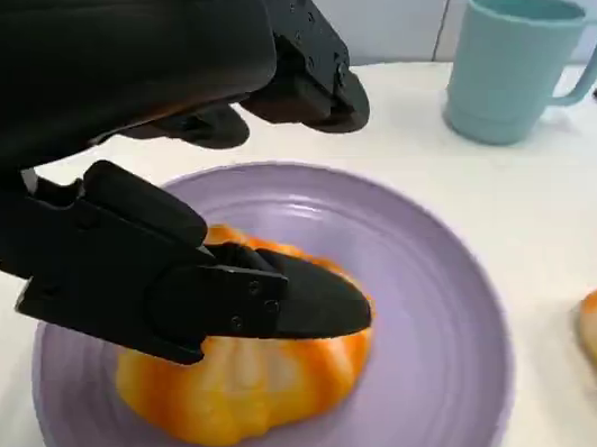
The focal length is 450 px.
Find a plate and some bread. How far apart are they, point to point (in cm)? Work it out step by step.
Plate: pixel (446, 292), depth ~ 20.2 cm
Bread: pixel (253, 383), depth ~ 15.6 cm
Gap across the image ~ 8.8 cm
Depth gap = 20.2 - 15.6 = 4.6 cm
Total distance = sqrt(gap across the image**2 + depth gap**2) = sqrt(8.8**2 + 4.6**2) = 9.9 cm
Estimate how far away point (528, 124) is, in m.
0.314
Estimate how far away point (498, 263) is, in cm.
23.5
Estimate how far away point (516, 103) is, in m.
0.299
